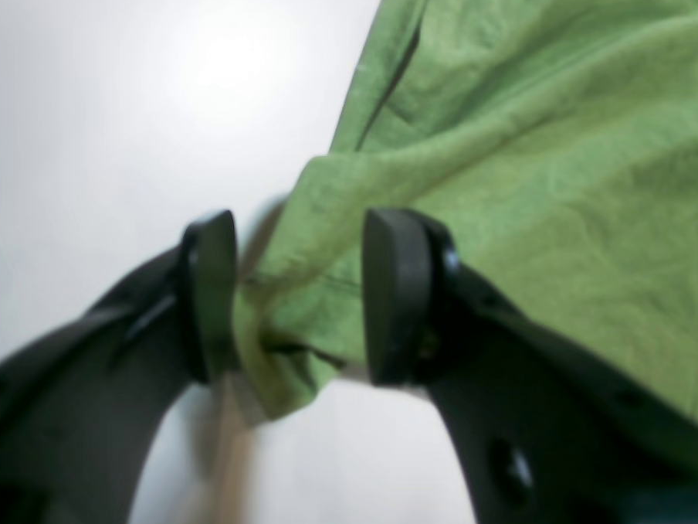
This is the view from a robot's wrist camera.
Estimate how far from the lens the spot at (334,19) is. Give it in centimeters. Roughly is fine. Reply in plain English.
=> From the lens, the spot at (334,19) is about 18 centimeters away.
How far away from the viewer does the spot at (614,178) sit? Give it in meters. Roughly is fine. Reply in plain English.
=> From the viewpoint of this photo, the spot at (614,178) is 0.26 meters away.
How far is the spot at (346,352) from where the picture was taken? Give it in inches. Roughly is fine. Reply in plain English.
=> From where the picture was taken, the spot at (346,352) is about 6 inches away.
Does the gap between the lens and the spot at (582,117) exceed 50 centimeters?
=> No.
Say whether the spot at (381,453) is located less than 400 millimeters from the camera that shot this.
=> Yes.
